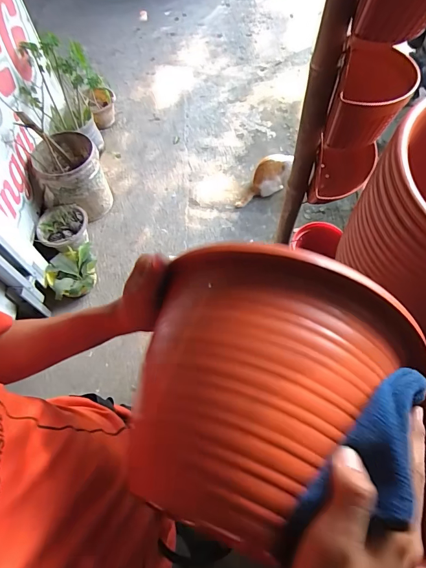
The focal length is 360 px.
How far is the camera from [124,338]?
1617 millimetres

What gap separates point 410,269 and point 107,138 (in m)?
2.116

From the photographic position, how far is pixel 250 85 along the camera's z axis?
2.382 meters

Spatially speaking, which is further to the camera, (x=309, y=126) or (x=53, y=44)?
(x=53, y=44)

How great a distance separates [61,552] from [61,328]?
23.2cm

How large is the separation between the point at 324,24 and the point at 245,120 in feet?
5.740

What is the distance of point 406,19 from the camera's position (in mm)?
464

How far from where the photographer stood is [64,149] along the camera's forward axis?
67.93 inches

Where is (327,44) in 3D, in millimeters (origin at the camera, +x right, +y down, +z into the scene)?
(183, -383, 582)

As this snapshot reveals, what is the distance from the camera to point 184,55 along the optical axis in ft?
8.156

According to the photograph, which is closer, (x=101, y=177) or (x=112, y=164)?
(x=101, y=177)

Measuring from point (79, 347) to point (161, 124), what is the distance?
6.617 ft

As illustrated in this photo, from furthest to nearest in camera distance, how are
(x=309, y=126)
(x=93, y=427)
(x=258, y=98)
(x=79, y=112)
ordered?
(x=258, y=98) > (x=79, y=112) > (x=309, y=126) > (x=93, y=427)

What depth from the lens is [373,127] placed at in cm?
59.2

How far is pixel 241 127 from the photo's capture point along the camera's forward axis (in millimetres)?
2221

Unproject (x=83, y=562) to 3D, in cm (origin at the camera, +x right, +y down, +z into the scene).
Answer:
(-12.0, 25.9, 33.7)

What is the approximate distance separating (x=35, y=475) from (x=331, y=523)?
27.1cm

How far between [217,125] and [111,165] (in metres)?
0.686

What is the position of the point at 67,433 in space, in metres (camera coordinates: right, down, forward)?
(-0.167, 0.170, 0.415)

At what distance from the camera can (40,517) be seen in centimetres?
32.2

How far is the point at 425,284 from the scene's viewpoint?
465 millimetres

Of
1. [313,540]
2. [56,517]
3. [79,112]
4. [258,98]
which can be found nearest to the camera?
[313,540]
